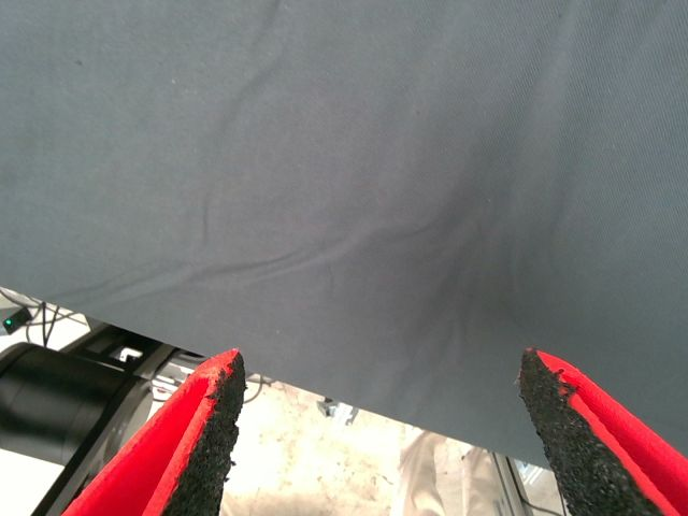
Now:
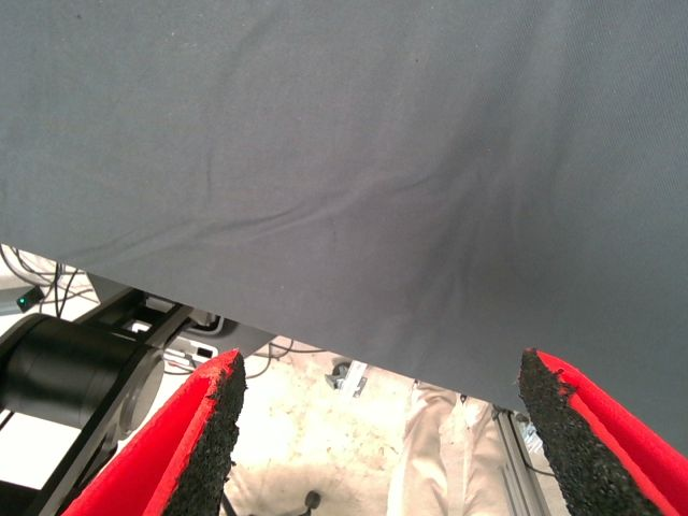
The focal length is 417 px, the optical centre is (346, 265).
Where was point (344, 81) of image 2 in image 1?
[345, 130]
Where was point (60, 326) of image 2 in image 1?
[46, 356]
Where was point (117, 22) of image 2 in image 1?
[118, 68]
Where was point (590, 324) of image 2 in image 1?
[591, 372]
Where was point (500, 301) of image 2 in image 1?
[499, 349]
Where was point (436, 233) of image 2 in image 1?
[436, 281]
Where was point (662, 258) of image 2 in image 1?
[663, 308]
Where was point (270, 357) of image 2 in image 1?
[261, 382]
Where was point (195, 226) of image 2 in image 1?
[189, 269]
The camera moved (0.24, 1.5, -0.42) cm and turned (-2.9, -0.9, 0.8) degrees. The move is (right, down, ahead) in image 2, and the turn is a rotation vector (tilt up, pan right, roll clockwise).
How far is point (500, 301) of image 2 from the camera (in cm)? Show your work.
Same point in image 1: (499, 349)
Lens distortion: small
Corrected for the turn = (499, 349) rotated by (2.9, 0.9, -0.8) degrees = (506, 325)
Parallax in y = 325 - 301 = 24 px
Pixels from centre = 325 - 265 = 60 px
Depth = (focal length × move down - pixels from centre × move ahead) / parallax = (417 × 1.5 - 60 × (-0.42)) / 24 = (625.5 - (-25.2)) / 24 = 650.7 / 24 = 27.1 cm
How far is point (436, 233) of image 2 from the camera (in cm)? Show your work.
Same point in image 1: (436, 281)
Lens distortion: small
Corrected for the turn = (436, 281) rotated by (2.9, 0.9, -0.8) degrees = (443, 259)
Parallax in y = 259 - 233 = 26 px
Pixels from centre = 259 - 265 = -6 px
Depth = (focal length × move down - pixels from centre × move ahead) / parallax = (417 × 1.5 - (-6) × (-0.42)) / 26 = (625.5 - 2.52) / 26 = 622.98 / 26 = 24.0 cm
